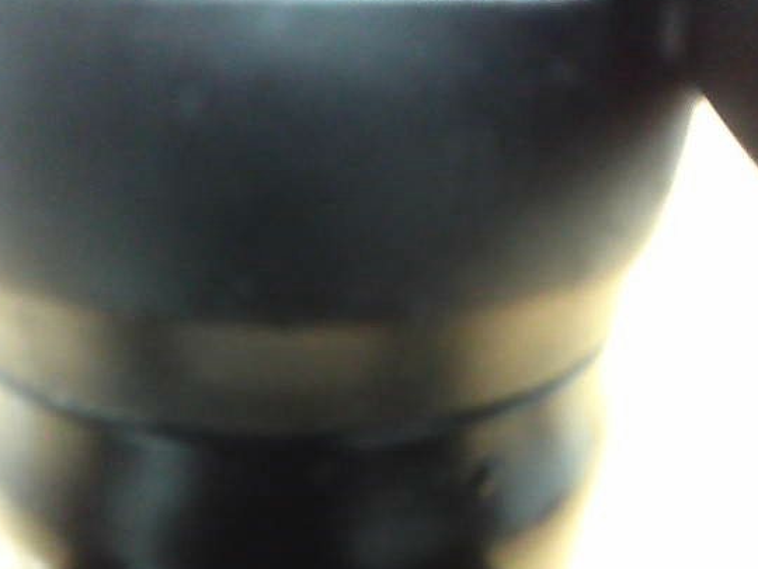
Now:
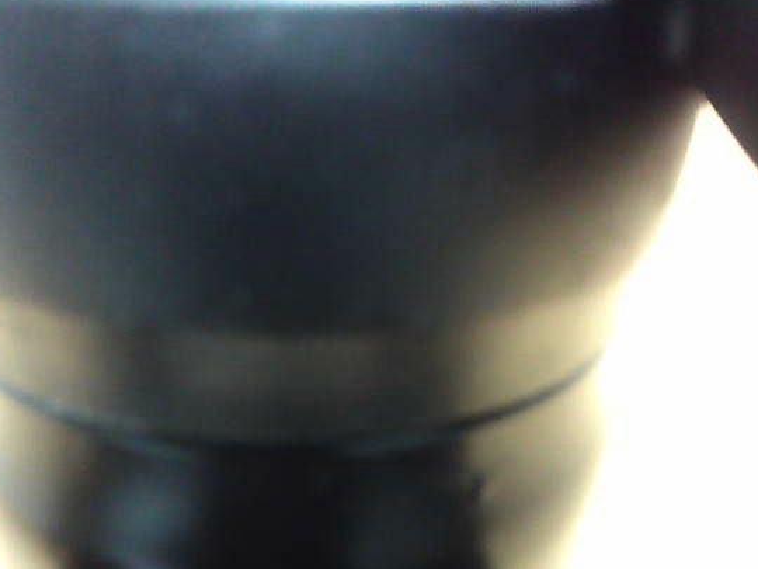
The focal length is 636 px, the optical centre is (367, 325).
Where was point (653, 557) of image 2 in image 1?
out of view
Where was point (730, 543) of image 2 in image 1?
out of view
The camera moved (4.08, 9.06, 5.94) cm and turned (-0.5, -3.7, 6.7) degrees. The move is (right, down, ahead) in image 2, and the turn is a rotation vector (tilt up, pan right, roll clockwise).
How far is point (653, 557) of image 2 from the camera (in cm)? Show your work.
Same point in image 1: out of view, so can't triangulate
Depth ~ 25.3 cm
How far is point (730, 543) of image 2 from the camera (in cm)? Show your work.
Same point in image 1: out of view, so can't triangulate
Depth ~ 25.8 cm
